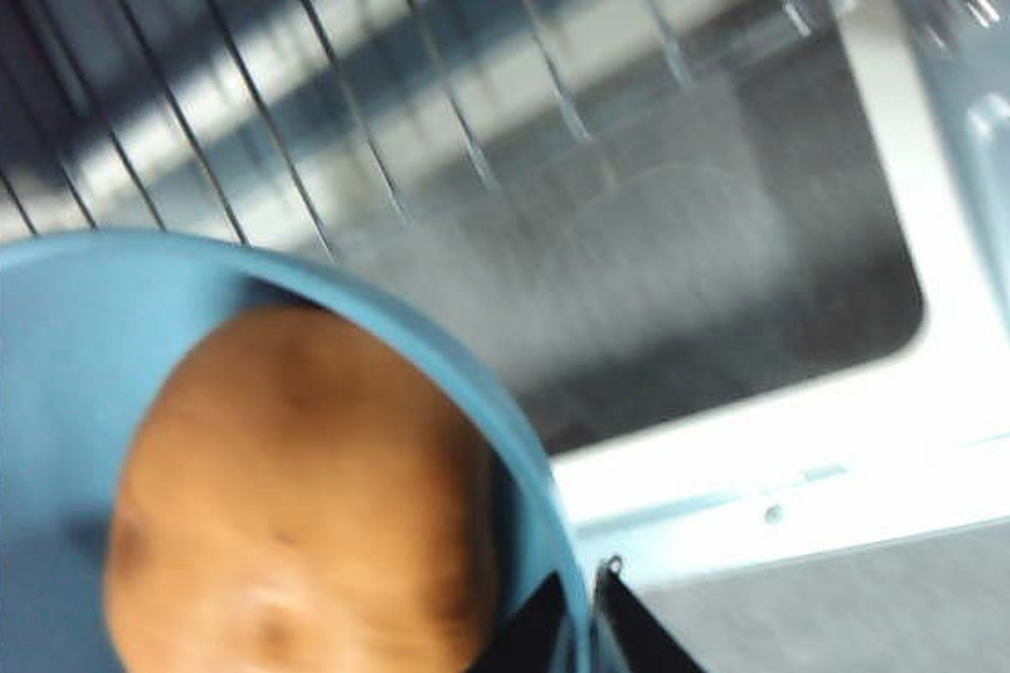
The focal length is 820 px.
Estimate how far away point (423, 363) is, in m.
0.110
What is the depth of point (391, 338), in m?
0.110
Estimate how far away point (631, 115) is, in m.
0.240
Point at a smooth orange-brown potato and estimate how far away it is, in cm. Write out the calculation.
Location: (301, 588)
Edge pixels: (110, 543), (487, 515)
Span in pixels = √((487 − 110)² + (543 − 515)²) = 378 px
True span ≈ 5.9 cm
Depth = focal length × true span / span in pixels = 820 × 5.9 / 378 = 12.8 cm
